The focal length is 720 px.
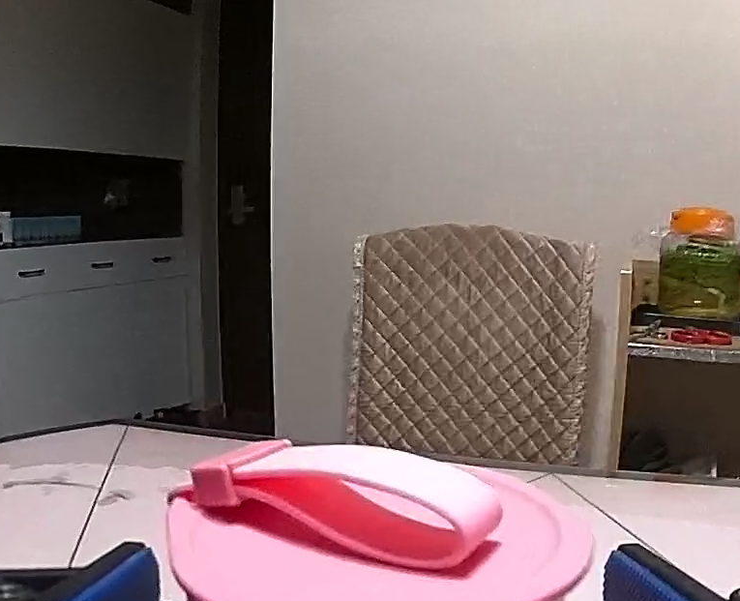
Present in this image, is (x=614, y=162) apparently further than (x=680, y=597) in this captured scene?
Yes

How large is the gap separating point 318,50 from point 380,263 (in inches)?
20.09

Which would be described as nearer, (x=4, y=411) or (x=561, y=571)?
(x=561, y=571)

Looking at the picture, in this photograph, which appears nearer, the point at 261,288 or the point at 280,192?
the point at 280,192

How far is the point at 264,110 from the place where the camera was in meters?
3.193

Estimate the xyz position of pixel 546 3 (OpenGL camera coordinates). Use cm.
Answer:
(33.2, 57.8, -127.9)

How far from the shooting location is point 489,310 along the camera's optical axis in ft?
4.051

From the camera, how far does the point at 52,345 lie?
243.1 cm

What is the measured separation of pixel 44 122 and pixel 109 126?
1.194 ft

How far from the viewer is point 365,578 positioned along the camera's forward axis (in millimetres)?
110

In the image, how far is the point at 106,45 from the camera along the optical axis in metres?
2.623

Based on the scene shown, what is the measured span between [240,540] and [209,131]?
3318 millimetres

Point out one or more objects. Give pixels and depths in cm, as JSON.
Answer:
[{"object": "pink cap", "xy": [376, 589], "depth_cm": 10.7}, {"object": "orange lid", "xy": [704, 220], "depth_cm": 108.6}]

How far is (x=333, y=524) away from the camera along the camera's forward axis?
124 mm

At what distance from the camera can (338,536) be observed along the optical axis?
0.399 feet

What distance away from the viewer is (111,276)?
8.945 ft

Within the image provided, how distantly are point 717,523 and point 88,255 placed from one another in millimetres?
2542

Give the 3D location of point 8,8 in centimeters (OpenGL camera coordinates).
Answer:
(-124.4, 104.5, -213.6)
